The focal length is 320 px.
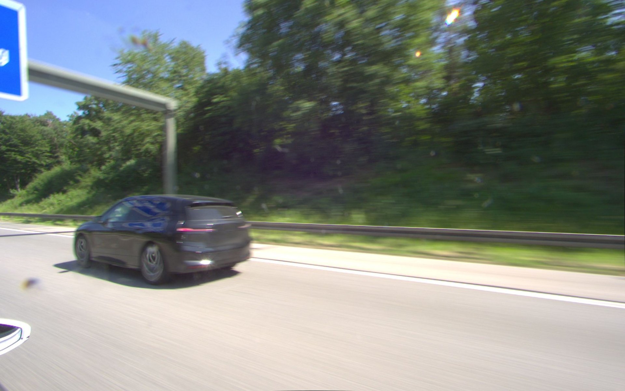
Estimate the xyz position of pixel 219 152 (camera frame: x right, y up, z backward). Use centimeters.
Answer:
(-808, 411, -2756)

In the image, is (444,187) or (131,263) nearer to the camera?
(131,263)

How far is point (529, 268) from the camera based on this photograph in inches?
302

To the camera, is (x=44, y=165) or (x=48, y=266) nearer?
(x=48, y=266)

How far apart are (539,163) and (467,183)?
10.1ft

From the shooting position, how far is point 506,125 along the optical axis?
15.4m

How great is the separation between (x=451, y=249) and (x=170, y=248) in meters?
9.27

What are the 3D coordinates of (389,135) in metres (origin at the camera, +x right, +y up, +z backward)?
(4.96, 4.13, -20.70)

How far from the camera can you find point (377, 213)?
1460 centimetres

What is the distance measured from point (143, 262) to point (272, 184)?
53.0ft

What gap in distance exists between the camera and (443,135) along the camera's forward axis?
19.6m

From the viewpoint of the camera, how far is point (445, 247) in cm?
950

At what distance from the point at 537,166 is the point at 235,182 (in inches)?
712

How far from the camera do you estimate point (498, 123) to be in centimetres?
1553

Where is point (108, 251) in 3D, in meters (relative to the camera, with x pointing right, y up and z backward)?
(-4.44, -1.04, -6.94)

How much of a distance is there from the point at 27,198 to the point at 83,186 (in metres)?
12.9

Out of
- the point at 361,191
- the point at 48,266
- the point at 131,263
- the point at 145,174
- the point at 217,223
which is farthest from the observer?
the point at 145,174

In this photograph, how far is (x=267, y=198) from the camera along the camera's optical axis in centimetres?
2028

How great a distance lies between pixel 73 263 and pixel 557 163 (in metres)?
17.8

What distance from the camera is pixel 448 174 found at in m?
15.6

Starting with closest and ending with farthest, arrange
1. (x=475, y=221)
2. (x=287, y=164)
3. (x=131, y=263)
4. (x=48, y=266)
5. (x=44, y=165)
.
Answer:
(x=131, y=263), (x=48, y=266), (x=475, y=221), (x=287, y=164), (x=44, y=165)

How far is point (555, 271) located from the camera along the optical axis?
23.8ft
